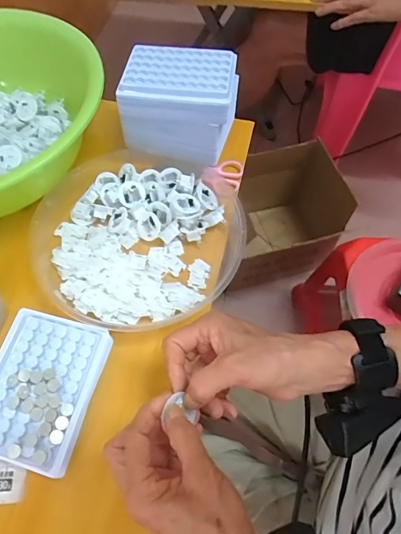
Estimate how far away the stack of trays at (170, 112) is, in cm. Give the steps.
Edges: (115, 97), (237, 97)
True span ~ 15.2 cm
Span in pixels = 237 - 115 = 122 px
Focal length ~ 400 px
Depth = focal length * true span / span in pixels = 400 * 15.2 / 122 = 49.8 cm
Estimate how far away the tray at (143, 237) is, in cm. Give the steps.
Edges: (29, 240), (245, 240)
True span ~ 25.2 cm
Span in pixels = 245 - 29 = 216 px
Depth = focal length * true span / span in pixels = 400 * 25.2 / 216 = 46.7 cm
